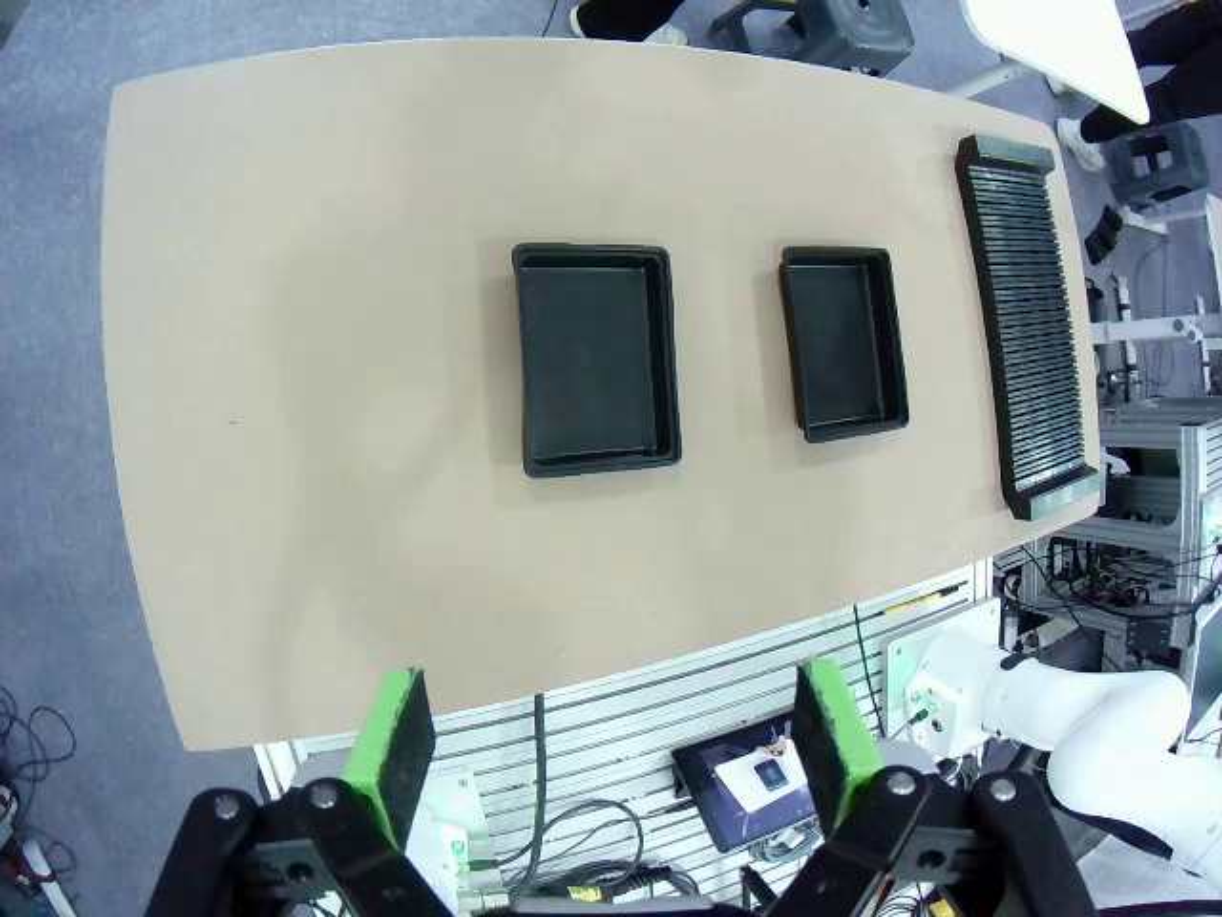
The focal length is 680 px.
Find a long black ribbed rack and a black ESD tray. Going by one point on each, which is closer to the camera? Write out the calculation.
Long black ribbed rack: pixel (1037, 390), depth ≈ 76.2 cm
Black ESD tray: pixel (600, 405), depth ≈ 59.3 cm
Compare the depths: 59.3 < 76.2
Closer: black ESD tray
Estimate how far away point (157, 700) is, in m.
1.210
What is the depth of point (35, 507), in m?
1.096
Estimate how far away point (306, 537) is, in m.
0.518
